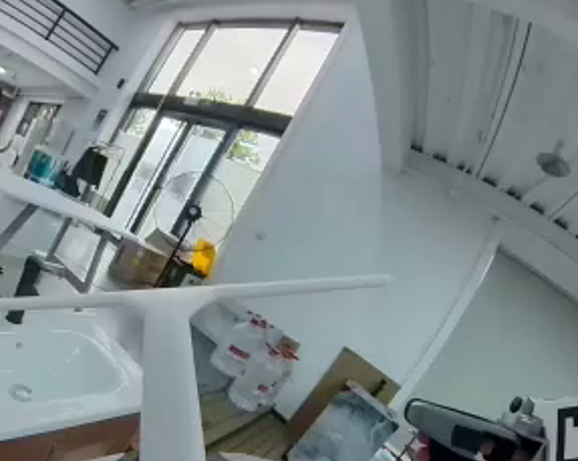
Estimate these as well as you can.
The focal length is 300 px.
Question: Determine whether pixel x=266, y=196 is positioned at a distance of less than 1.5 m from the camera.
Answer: No

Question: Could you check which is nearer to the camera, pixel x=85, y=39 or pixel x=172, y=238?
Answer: pixel x=172, y=238

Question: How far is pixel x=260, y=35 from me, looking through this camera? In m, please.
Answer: 4.79

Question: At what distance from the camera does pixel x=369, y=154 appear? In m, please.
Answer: 3.33

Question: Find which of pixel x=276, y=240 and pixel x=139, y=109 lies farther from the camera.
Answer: pixel x=139, y=109

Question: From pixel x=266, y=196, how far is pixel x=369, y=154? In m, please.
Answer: 1.14

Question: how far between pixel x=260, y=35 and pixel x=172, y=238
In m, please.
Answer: 3.60

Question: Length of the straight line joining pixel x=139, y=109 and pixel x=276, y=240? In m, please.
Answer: 3.84

